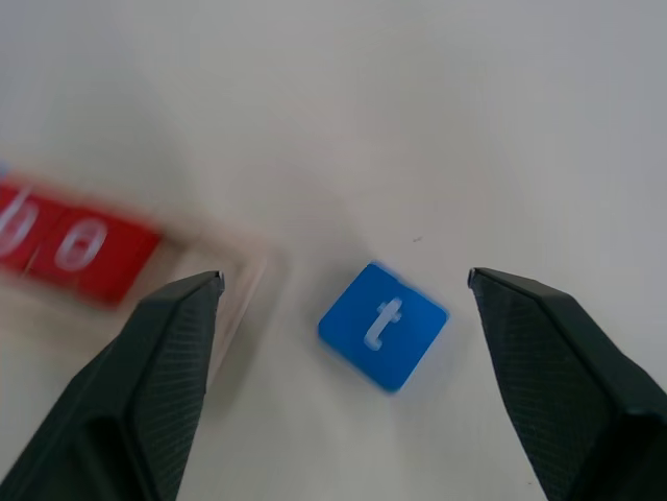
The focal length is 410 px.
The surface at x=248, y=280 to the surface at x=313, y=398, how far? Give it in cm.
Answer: 4.8 cm
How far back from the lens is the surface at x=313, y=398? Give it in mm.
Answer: 130 mm
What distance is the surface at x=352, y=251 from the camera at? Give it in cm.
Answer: 15.4 cm
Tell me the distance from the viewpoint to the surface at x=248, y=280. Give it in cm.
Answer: 15.1 cm
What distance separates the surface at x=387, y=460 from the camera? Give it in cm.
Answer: 12.0 cm
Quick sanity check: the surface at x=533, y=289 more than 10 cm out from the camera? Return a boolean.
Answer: false
